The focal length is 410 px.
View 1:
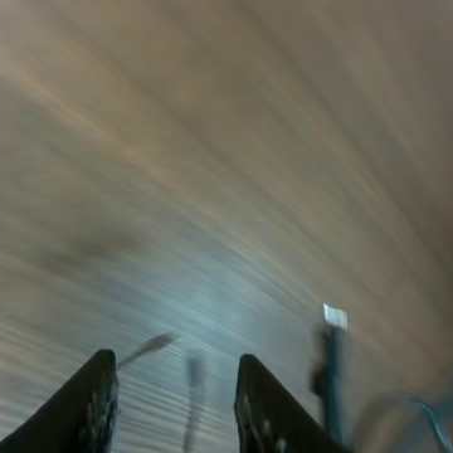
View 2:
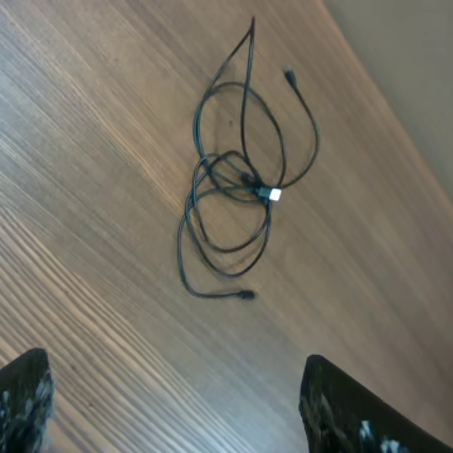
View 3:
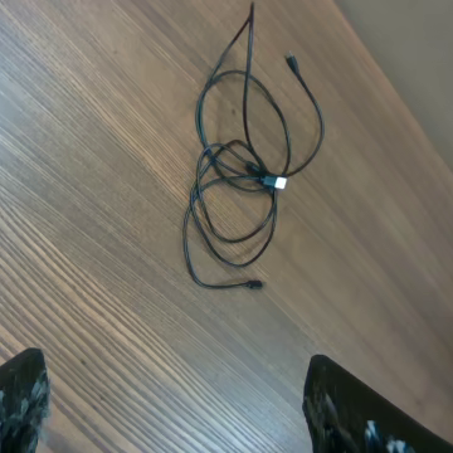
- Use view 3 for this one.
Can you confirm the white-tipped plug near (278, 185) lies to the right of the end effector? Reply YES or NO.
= YES
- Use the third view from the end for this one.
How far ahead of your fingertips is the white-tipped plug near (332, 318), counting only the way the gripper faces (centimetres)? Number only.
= 27.0
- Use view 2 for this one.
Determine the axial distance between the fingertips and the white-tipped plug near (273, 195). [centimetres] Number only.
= 38.1
